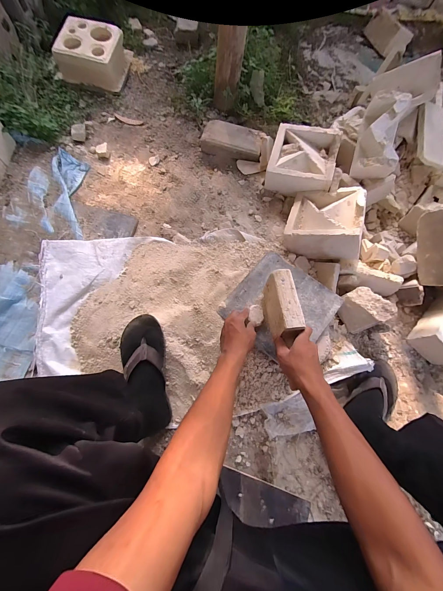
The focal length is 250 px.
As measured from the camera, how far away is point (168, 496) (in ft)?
0.85

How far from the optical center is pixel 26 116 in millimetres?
840

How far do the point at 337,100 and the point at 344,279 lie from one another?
2.799ft

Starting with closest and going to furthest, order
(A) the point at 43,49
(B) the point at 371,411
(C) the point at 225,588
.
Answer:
1. (C) the point at 225,588
2. (B) the point at 371,411
3. (A) the point at 43,49

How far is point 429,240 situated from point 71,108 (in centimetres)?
129.9

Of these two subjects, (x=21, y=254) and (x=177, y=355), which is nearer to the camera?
(x=177, y=355)

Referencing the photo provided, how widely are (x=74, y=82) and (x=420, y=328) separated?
59.55 inches

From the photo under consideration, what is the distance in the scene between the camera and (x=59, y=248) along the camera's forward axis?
735mm

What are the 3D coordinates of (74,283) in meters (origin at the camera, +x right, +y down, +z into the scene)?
(-0.406, -0.034, 0.705)

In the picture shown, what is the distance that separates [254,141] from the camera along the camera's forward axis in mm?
865

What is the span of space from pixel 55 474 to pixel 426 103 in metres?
1.25

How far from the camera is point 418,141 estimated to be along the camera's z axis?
0.83 meters

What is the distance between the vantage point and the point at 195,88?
988 millimetres

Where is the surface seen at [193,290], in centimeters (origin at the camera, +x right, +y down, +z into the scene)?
(-7.4, -1.3, 68.3)

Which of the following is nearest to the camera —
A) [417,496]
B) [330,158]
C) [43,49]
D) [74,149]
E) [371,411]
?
[417,496]

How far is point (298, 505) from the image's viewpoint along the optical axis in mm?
479

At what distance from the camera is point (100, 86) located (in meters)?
1.00

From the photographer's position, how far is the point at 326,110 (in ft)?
3.41

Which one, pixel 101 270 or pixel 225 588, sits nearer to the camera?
pixel 225 588

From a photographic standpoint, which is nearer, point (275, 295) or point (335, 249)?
point (275, 295)

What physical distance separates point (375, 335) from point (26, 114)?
1.30 metres

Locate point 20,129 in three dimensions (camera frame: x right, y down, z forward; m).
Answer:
(-0.655, -0.542, 0.832)

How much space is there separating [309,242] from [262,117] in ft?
1.86
